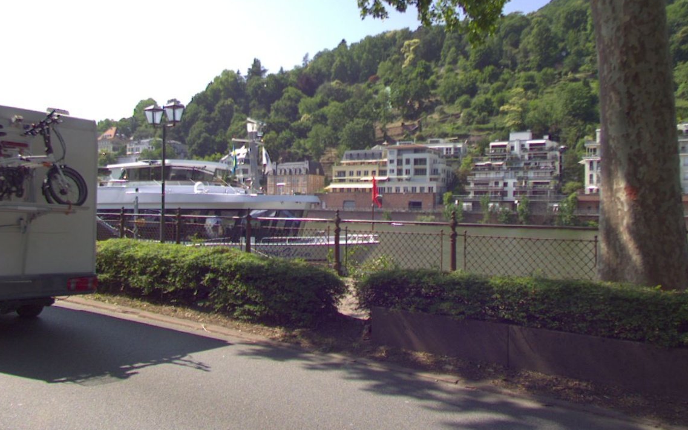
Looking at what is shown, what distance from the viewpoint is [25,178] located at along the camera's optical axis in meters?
5.52

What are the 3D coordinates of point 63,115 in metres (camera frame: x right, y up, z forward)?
(-3.11, 1.07, 6.44)

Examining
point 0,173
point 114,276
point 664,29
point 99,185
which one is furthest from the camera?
point 114,276

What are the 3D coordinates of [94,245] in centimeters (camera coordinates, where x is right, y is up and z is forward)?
(-285, -34, 669)

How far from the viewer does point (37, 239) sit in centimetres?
616

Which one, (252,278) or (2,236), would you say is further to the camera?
(252,278)

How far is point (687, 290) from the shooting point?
5.17 m

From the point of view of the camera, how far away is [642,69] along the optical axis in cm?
640

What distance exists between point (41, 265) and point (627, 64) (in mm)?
6469

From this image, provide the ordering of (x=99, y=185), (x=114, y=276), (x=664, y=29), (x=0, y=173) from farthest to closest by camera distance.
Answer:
(x=114, y=276), (x=664, y=29), (x=99, y=185), (x=0, y=173)

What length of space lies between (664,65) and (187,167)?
29724 millimetres

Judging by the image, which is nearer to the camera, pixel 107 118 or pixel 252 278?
pixel 107 118

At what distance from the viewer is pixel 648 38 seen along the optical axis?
6362 mm

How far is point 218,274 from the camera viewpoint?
801 centimetres

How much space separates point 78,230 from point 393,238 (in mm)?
6140

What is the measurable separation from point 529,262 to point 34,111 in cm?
744

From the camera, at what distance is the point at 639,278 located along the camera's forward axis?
21.5ft

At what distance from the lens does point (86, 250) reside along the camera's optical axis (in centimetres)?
663

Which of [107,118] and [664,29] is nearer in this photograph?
[664,29]

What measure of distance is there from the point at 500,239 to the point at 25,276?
7.06m

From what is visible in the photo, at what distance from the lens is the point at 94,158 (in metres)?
6.57

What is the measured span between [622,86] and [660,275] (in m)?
1.92

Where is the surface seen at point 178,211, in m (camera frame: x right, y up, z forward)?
(-4.18, 0.09, 14.94)
